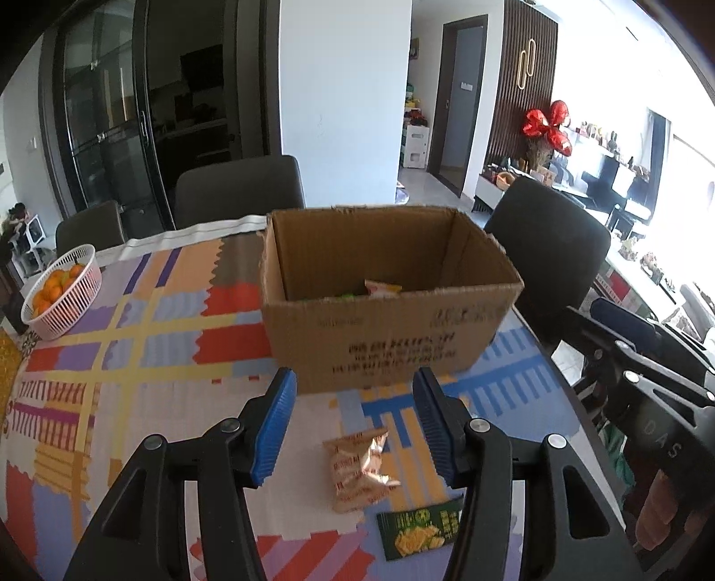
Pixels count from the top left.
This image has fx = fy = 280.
**Could you estimate how far the surface at x=258, y=146 is from the camera? Use centimetres. Reply in plain English.**
The image puts the surface at x=258, y=146 at a depth of 123.5 centimetres.

**Seen from the camera, which is farther off, the counter seen at x=134, y=357 or the surface at x=239, y=221? Reply in plain English.**
Out of the counter seen at x=134, y=357 and the surface at x=239, y=221, the one further from the camera is the surface at x=239, y=221.

**Would the surface at x=497, y=192 be farther from the viewpoint than the tan snack pack seen at x=359, y=469? Reply YES or NO.**
YES

**The cardboard box seen at x=384, y=308 further away than the surface at x=564, y=320? Reply YES or NO.**
YES

**How far is the surface at x=426, y=490 from me, looking through this camera? Use centimetres. Reply in plain English.**
In camera coordinates, the surface at x=426, y=490 has a depth of 22.2 centimetres.

